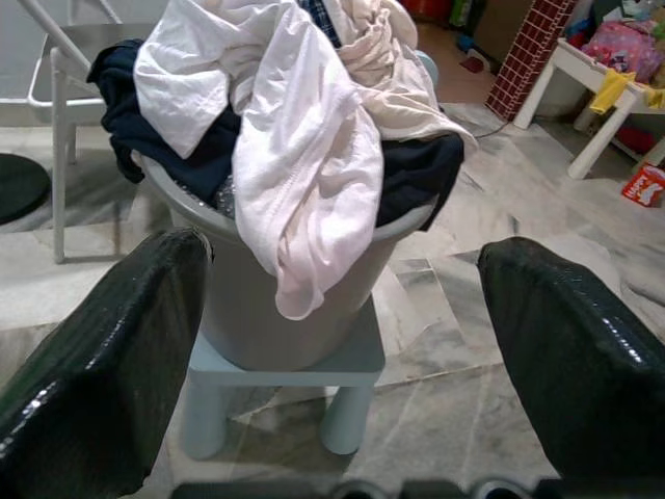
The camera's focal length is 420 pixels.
(1) Is the spot at pixel [144, 273] in excess of 200 millimeters from the lens?
Solution: No
(2) What's the range from the camera to the spot at pixel [470, 356] in millimeters?
Solution: 1079
(3) What's the distance to the spot at pixel [69, 219] from the camera position in millimeters?
Solution: 1158
(4) State how much farther from the camera the spot at pixel [479, 352] is than the spot at pixel [365, 457]. Use millimeters.
Solution: 221
(5) Find the depth of the spot at pixel [490, 381]. Use millimeters.
Solution: 1041
(6) What's the distance from my viewpoint to the spot at pixel [421, 381] in millimeters?
Solution: 1005
